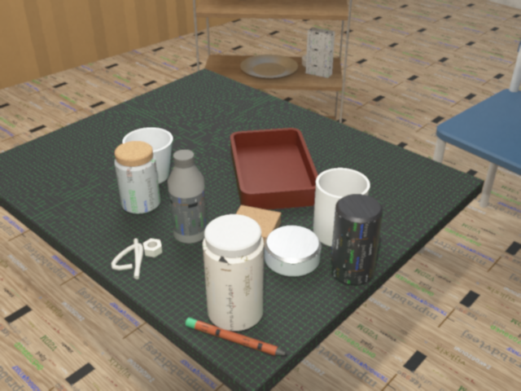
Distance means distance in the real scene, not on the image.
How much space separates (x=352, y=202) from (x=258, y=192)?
0.215 m

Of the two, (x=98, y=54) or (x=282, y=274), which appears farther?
(x=98, y=54)

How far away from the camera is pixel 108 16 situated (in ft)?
10.566

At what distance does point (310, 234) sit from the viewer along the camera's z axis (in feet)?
3.040

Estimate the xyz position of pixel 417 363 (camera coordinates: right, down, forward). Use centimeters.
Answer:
(42.2, 45.2, 163.0)

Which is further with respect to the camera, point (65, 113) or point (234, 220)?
point (65, 113)

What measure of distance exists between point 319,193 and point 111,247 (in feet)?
1.105

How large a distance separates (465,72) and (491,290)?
1653 millimetres

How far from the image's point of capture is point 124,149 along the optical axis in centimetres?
98.5

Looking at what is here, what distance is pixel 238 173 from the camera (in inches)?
41.87

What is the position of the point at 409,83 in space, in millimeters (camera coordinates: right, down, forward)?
(754, -565, 3057)

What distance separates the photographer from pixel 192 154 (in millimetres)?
902

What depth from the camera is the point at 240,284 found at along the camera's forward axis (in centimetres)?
76.0

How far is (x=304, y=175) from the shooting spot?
111.6 centimetres

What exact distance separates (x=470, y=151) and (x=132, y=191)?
1.054 meters

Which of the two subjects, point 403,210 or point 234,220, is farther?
point 403,210

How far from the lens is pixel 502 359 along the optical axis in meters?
1.641
